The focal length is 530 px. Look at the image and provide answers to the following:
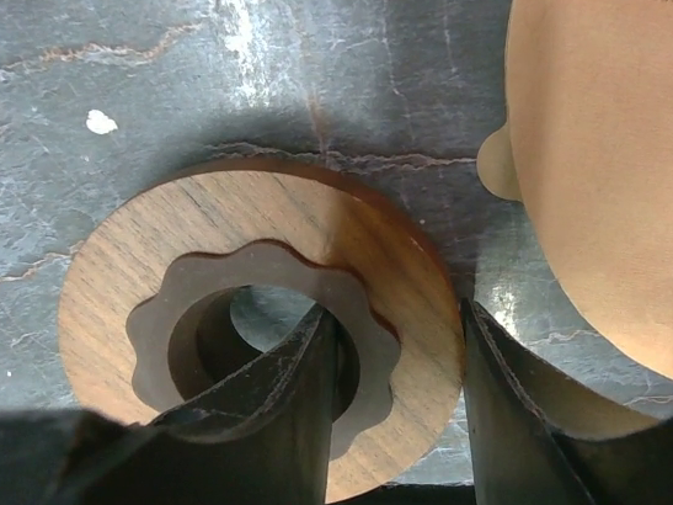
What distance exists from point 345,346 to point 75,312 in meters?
0.068

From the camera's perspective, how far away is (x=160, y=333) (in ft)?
0.451

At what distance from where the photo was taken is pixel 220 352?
157 millimetres

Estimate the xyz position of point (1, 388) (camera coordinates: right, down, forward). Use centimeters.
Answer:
(-11.7, 4.8, 20.4)

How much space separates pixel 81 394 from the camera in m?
0.152

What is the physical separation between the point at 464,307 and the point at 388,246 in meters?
0.028

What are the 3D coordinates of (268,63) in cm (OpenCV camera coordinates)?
(-1.5, -4.2, 12.1)

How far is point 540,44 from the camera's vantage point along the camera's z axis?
106 millimetres

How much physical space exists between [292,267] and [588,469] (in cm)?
8.7

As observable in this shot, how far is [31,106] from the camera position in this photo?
0.137m

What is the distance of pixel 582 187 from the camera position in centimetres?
12.1

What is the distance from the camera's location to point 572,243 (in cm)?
12.9

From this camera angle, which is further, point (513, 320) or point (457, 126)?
point (513, 320)

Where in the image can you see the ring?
(134,262)

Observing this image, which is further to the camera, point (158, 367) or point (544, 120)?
point (158, 367)

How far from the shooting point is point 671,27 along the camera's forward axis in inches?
3.91

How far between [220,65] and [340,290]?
0.058 m

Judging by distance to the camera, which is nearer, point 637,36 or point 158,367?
point 637,36
